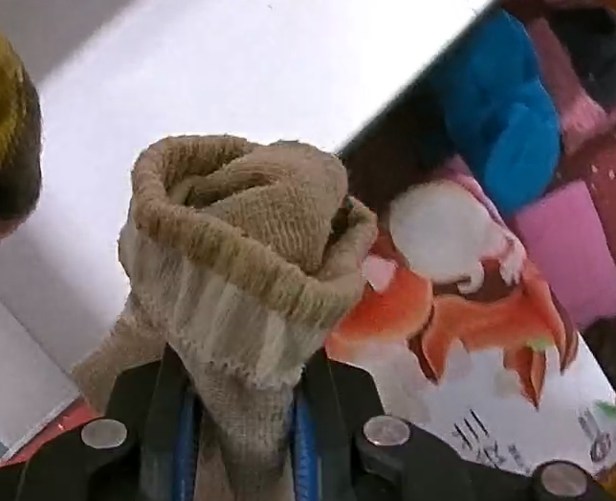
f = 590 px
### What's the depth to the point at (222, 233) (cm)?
about 9.6cm

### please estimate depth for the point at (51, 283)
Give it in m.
about 0.251m

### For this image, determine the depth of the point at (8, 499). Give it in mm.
about 73mm

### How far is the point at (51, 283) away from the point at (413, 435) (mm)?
about 212mm

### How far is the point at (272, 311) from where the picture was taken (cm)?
about 9.3cm

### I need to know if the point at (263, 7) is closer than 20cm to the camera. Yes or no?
no

